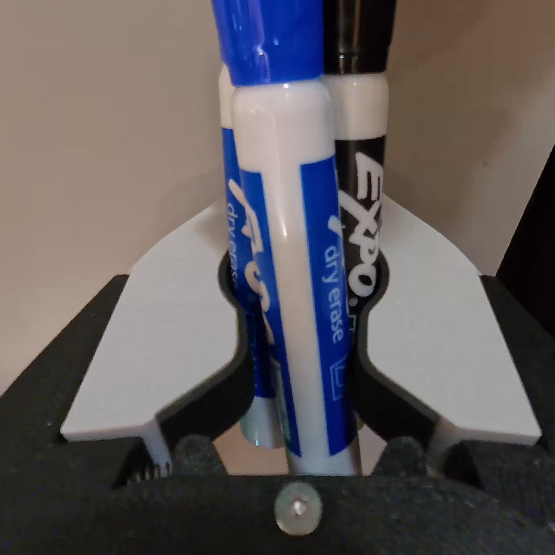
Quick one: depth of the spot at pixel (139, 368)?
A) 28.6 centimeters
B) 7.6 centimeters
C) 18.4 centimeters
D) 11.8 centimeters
B) 7.6 centimeters
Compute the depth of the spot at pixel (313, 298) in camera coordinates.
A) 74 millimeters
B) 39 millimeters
A) 74 millimeters
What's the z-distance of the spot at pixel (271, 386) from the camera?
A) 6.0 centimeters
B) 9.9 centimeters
B) 9.9 centimeters
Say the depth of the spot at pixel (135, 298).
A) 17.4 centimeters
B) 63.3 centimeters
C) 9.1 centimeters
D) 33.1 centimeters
C) 9.1 centimeters
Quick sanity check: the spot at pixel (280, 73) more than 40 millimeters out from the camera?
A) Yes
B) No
A) Yes
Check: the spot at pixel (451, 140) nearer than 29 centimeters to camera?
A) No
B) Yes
B) Yes
